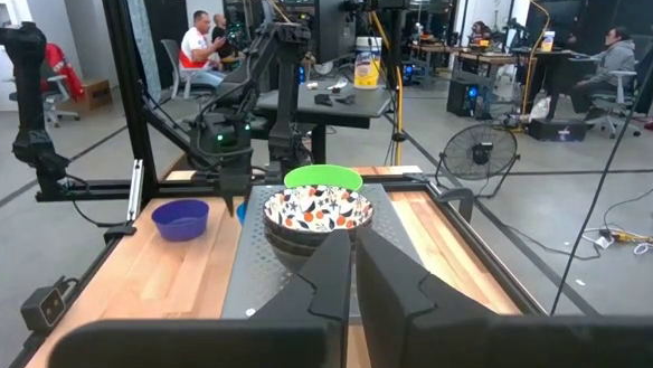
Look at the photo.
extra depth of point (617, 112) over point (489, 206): 6 ft.
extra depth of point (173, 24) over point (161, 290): 18 ft.
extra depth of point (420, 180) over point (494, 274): 1 ft.
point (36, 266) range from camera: 6 ft.
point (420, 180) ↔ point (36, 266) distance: 7 ft.
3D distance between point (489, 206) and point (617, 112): 10 ft.
